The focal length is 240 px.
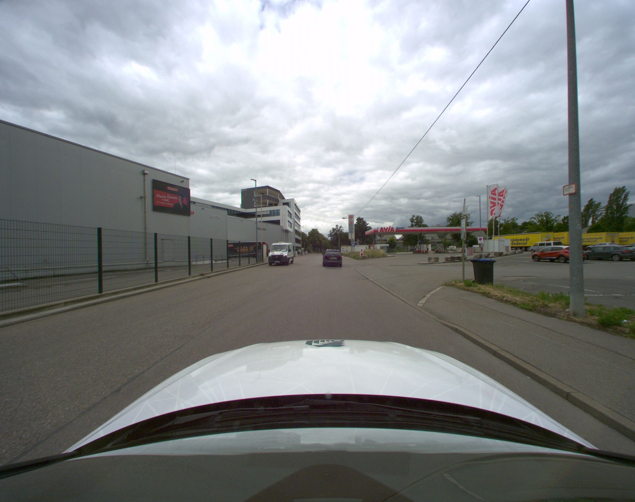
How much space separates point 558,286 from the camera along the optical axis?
28.6 ft

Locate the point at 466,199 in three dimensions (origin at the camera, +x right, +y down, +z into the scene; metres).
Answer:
(6.08, -2.10, 10.01)

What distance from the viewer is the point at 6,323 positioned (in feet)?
16.3

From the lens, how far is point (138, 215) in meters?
21.4

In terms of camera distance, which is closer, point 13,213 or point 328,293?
point 328,293

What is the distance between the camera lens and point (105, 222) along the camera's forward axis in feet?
62.8

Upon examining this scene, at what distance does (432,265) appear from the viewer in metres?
20.1

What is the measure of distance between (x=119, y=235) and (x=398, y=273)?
22648 mm

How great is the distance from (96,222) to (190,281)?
13.9 metres

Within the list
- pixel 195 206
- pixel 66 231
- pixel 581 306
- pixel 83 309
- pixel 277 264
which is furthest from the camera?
pixel 195 206

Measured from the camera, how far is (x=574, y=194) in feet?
15.9

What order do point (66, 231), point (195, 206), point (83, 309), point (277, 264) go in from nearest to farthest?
point (83, 309), point (66, 231), point (277, 264), point (195, 206)

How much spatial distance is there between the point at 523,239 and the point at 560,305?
61.9 m

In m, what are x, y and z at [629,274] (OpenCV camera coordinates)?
(17.16, 1.38, 13.26)

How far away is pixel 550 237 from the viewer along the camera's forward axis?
4835cm

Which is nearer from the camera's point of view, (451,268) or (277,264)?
(451,268)

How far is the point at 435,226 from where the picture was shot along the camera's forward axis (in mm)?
49182

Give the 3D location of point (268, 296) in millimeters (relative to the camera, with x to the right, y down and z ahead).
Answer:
(-1765, 1529, 7914)

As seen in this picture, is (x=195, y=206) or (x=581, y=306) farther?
(x=195, y=206)

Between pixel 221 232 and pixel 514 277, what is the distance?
44.6 m

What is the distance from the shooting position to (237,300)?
288 inches

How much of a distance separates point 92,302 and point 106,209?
17.2 meters

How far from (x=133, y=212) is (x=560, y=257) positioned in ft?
129
